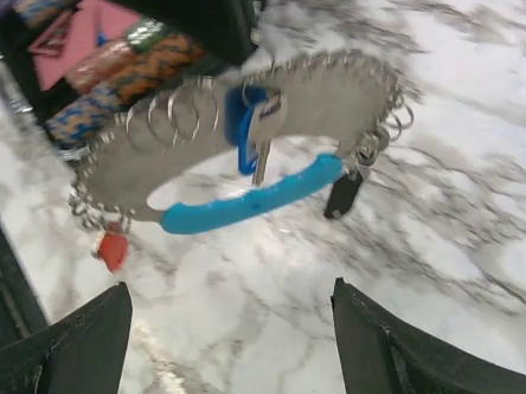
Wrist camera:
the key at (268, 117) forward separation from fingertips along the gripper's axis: 10 cm
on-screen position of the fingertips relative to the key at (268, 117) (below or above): below
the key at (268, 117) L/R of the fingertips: right
